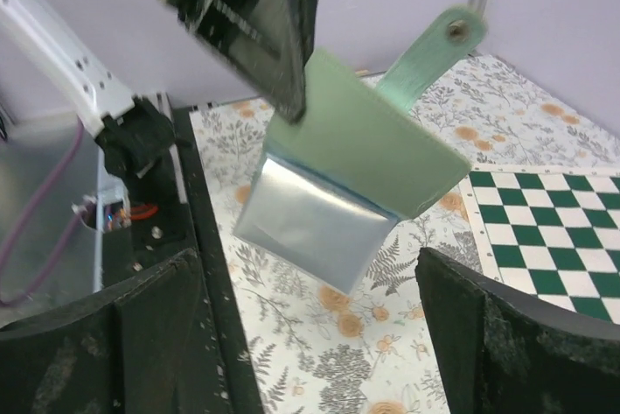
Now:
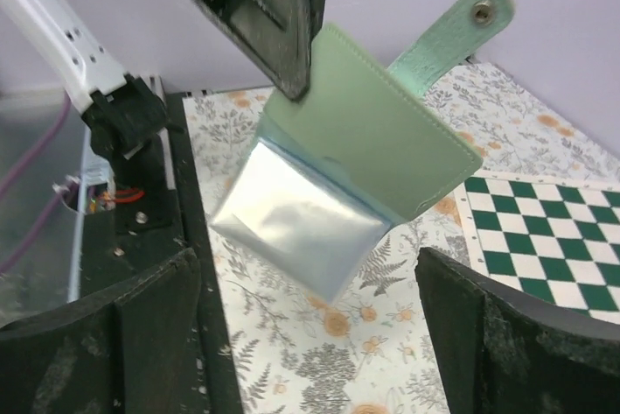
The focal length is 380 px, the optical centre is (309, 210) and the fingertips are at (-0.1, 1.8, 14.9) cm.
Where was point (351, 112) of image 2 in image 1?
[344, 129]
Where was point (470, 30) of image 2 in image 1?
[447, 47]
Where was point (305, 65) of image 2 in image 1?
[300, 89]
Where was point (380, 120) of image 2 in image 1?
[372, 135]
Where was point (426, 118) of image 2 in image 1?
[414, 132]
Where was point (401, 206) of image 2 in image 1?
[403, 207]
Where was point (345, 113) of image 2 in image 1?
[339, 130]
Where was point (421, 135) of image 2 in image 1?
[411, 147]
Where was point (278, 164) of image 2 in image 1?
[288, 175]
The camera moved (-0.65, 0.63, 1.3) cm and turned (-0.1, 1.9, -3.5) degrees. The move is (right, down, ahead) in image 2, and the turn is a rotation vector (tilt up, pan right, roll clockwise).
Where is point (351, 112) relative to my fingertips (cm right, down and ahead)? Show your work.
Same point in image 1: (344, 129)
Lens distortion: small
Without the rotation = (344, 129) rotated by (0.1, -1.9, 3.5) degrees = (336, 130)
Parallax in y = 130 − 112 = 18 px
Pixels from centre = 130 − 210 = -80 px
Depth = (focal length × move down − pixels from centre × move ahead) / parallax = (380 × 0.63 − (-80) × 1.3) / 18 = (239.4 − (-104)) / 18 = 343.4 / 18 = 19.1 cm
Right of the camera = (x − centre x) × depth / focal length = (351 − 309) × 19.1 / 380 = 2.1 cm
Down from the camera = (y − centre y) × depth / focal length = (112 − 210) × 19.1 / 380 = -4.9 cm
Offset = (right, down, depth) − fingertips = (2.1, -4.9, 19.1) − (-0.1, 1.8, 14.9) = (2.2, -6.7, 4.2) cm
Between the fingers? no
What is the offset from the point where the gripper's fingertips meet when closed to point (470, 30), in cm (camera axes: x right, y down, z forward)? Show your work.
Same point in image 1: (447, 47)
Lens distortion: small
Without the rotation = (447, 47) rotated by (0.1, -1.9, 3.5) degrees = (443, 56)
Parallax in x = 443 − 470 = -27 px
Pixels from centre = 443 − 309 = 134 px
Depth = (focal length × move right − pixels from centre × move ahead) / parallax = (380 × (-0.65) − 134 × 1.3) / (-27) = (-247 − 174.2) / (-27) = -421.2 / (-27) = 15.6 cm
Right of the camera = (x − centre x) × depth / focal length = (470 − 309) × 15.6 / 380 = 6.6 cm
Down from the camera = (y − centre y) × depth / focal length = (30 − 210) × 15.6 / 380 = -7.4 cm
Offset = (right, down, depth) − fingertips = (6.6, -7.4, 15.6) − (-0.1, 1.8, 14.9) = (6.7, -9.2, 0.7) cm
Between the fingers? no
